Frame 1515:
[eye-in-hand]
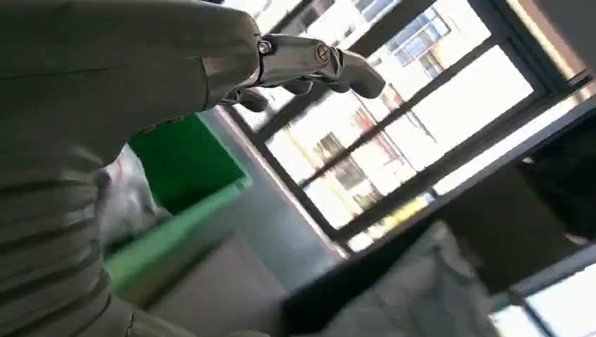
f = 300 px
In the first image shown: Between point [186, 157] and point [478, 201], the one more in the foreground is point [478, 201].
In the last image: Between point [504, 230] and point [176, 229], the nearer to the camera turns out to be point [176, 229].
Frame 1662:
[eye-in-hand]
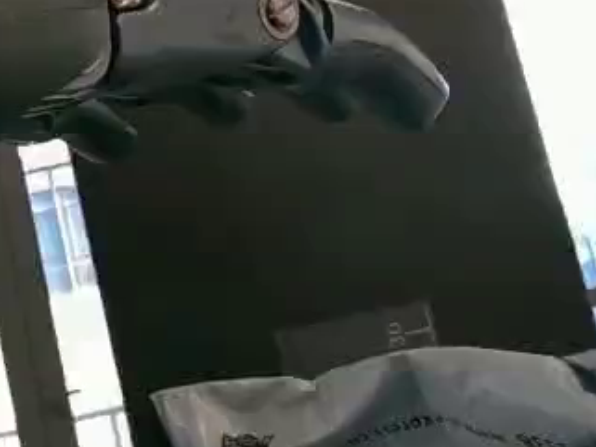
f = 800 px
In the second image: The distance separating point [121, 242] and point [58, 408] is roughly 1.606 m.
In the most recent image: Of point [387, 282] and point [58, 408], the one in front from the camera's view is point [387, 282].
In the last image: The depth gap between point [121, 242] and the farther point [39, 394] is 1.469 m.
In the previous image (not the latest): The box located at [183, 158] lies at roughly 0.438 m from the camera.
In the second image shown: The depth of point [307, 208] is 0.175 m.
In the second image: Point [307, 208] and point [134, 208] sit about 0.039 m from each other.
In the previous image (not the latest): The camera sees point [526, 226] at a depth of 0.326 m.
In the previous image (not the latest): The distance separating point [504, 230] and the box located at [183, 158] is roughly 0.422 m.
